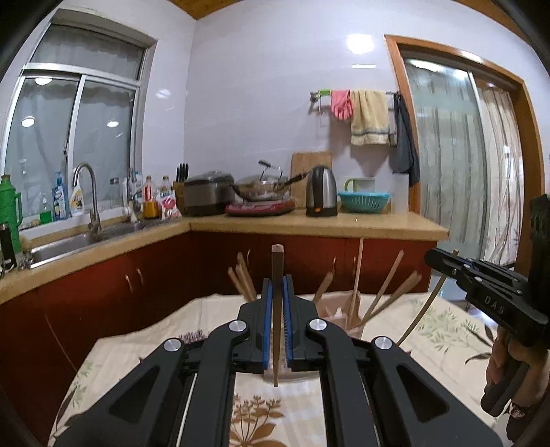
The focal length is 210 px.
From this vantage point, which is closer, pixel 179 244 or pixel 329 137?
pixel 179 244

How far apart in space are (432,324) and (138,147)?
6.035ft

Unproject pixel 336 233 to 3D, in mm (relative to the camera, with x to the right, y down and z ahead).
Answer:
(218, 10, 745)

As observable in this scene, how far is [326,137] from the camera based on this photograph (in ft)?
3.975

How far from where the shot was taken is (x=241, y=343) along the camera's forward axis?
0.074m

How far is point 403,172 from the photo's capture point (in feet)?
3.301

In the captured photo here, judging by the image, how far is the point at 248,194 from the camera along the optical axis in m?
1.059

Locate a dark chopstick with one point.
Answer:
[276,292]

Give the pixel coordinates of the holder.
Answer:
(347, 309)

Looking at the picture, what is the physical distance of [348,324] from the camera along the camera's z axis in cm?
34.3

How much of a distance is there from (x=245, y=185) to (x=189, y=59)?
64.02 inches

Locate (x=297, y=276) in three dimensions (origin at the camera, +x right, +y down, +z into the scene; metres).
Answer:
(0.085, 0.184, 0.838)

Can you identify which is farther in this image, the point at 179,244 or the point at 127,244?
the point at 179,244

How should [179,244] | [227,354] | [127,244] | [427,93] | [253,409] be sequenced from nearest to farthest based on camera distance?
[227,354], [253,409], [127,244], [179,244], [427,93]

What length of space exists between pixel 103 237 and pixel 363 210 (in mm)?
1237

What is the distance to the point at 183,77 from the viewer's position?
1401 millimetres

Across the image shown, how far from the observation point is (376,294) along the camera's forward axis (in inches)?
29.52

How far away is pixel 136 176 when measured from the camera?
1100 millimetres

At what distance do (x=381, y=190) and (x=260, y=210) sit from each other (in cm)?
76.3
